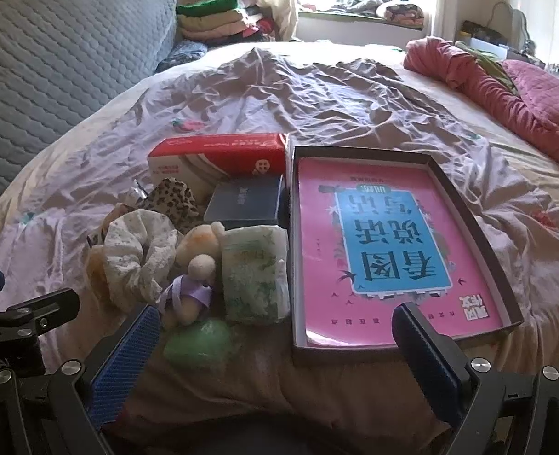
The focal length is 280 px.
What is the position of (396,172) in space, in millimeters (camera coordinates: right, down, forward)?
(181, -85, 410)

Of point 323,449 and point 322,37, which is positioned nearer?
point 323,449

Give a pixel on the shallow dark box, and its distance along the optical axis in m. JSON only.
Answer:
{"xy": [464, 210], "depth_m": 0.313}

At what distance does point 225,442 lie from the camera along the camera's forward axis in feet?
0.558

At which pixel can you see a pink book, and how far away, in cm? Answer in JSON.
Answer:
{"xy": [376, 231], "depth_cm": 32.0}

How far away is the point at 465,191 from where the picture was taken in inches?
14.67

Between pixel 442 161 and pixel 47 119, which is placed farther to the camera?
pixel 47 119

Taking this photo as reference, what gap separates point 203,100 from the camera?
2.125ft

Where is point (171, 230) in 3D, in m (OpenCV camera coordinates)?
(-0.108, 0.003, 0.271)

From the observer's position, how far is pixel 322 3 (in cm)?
266.3

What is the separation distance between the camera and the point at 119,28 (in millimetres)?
856

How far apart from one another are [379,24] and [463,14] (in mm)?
1093

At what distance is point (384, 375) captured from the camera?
0.697 ft

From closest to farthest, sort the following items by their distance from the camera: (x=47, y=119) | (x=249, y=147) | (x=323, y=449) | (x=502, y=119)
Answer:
(x=323, y=449)
(x=249, y=147)
(x=47, y=119)
(x=502, y=119)

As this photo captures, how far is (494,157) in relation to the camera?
43.7 centimetres

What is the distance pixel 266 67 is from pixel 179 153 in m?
0.604

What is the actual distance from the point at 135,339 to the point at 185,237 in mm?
166

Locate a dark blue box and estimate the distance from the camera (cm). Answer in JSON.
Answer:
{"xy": [245, 204], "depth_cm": 28.2}

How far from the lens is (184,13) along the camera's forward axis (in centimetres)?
146.7

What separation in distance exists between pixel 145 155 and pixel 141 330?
0.472 metres
